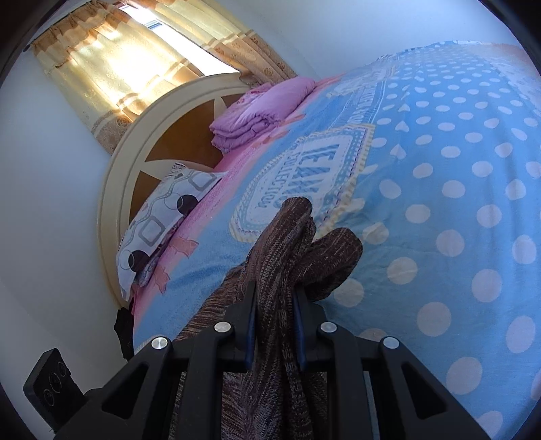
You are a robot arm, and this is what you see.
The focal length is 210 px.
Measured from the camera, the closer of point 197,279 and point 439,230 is point 439,230.
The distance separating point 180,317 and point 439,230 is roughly 0.415 m.
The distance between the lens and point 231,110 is 1.026 m.
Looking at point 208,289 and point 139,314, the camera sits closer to point 208,289.
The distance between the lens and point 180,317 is 0.336 m.
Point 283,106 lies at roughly 0.815 m from the camera.
